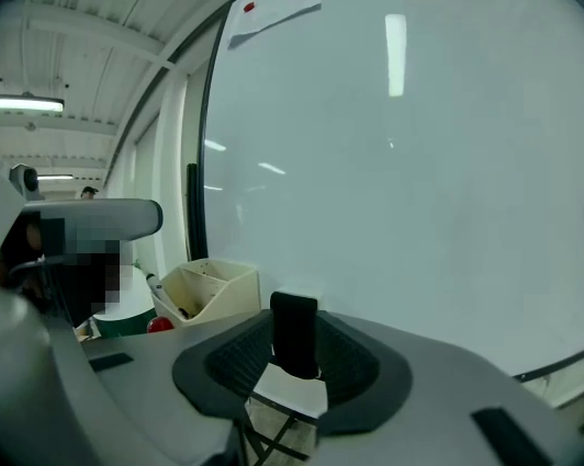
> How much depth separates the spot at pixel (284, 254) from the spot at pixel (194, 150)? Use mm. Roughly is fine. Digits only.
75
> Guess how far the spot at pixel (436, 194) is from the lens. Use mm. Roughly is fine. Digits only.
117
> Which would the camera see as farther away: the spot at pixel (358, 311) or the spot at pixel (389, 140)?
spot at pixel (358, 311)
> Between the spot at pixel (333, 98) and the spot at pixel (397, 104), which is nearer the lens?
spot at pixel (397, 104)
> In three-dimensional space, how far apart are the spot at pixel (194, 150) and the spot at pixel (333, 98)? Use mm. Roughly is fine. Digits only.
261
